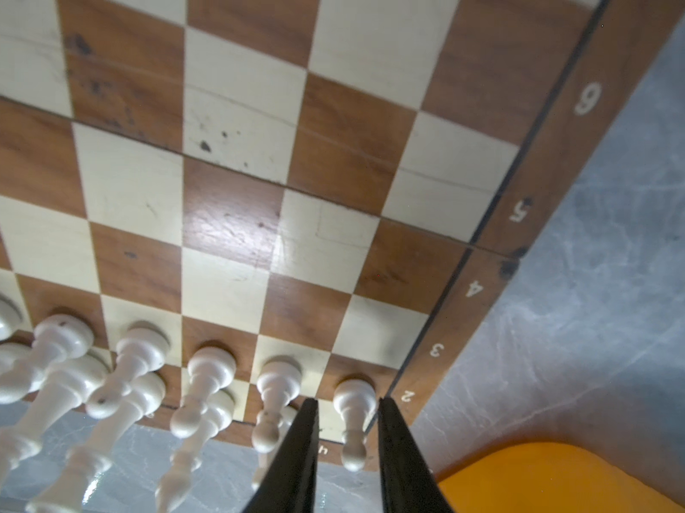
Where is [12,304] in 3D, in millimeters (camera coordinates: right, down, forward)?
(-110, 15, 98)

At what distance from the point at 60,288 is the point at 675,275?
20.5cm

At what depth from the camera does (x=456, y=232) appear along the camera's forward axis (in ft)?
0.253

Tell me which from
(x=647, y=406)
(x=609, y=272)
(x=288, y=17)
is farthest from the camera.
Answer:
(x=647, y=406)

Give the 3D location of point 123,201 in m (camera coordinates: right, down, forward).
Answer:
(-0.059, -0.014, 0.078)

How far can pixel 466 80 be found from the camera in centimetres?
6.0

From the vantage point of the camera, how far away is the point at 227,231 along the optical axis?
0.080 meters

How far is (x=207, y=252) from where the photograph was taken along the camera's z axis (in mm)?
84

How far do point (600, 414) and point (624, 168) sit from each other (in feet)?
0.381

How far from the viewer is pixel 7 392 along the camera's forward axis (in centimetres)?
8.3

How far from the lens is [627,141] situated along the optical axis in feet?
0.257

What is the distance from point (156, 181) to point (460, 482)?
0.188 m

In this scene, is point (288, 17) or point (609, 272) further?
point (609, 272)

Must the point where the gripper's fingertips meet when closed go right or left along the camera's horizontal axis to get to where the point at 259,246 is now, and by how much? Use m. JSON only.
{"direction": "left", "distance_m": 0.024}

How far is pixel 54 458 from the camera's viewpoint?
182 millimetres

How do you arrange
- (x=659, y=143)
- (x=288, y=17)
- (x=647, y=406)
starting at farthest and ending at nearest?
(x=647, y=406)
(x=659, y=143)
(x=288, y=17)

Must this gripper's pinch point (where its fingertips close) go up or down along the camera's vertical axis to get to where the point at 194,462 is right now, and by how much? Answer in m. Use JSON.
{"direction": "down", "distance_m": 0.018}

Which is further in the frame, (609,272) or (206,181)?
(609,272)

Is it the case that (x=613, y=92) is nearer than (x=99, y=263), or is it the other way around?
(x=613, y=92)

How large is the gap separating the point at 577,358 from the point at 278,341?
122mm

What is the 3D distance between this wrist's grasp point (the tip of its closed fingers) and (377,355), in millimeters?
21

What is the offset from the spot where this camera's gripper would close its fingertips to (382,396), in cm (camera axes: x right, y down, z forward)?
(1.5, 0.2, 1.7)

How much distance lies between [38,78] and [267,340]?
0.277ft

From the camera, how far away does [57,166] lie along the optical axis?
0.074 meters

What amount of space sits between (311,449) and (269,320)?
37mm

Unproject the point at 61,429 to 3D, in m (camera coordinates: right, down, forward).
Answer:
(-0.157, 0.091, 0.166)

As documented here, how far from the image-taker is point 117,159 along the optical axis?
0.072 metres
